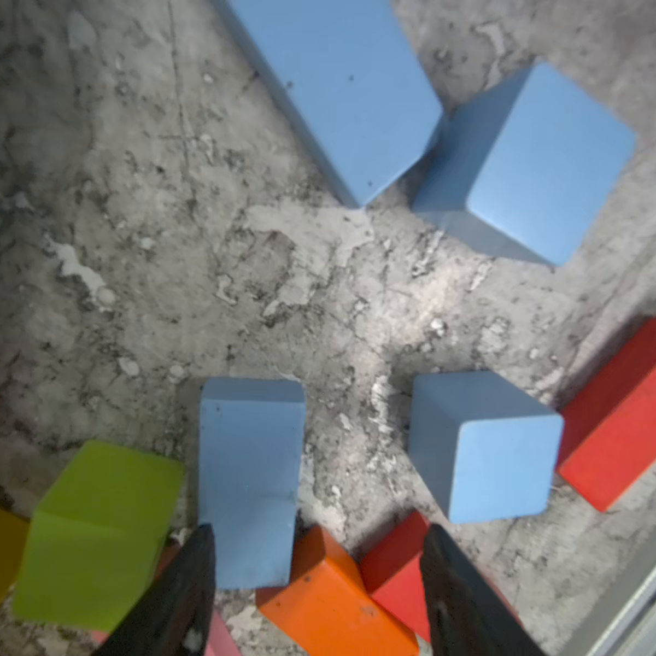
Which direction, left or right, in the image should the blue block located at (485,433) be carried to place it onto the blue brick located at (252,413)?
left
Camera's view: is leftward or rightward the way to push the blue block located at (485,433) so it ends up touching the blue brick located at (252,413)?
leftward
